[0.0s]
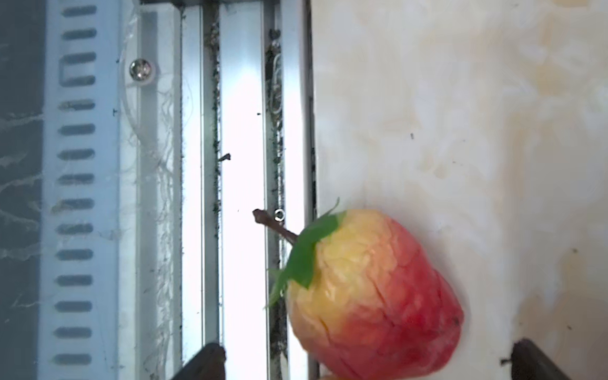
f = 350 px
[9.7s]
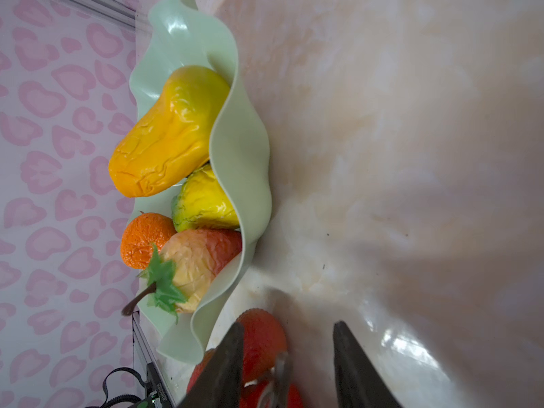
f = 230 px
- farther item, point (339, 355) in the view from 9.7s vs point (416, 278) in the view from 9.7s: point (416, 278) in the view from 9.7s
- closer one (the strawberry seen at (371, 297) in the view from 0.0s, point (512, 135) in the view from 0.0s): strawberry seen at (371, 297) in the view from 0.0s
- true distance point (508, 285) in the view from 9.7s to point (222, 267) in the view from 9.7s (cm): 12.9
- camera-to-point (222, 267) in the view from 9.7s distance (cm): 14.2
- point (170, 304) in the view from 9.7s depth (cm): 13.5
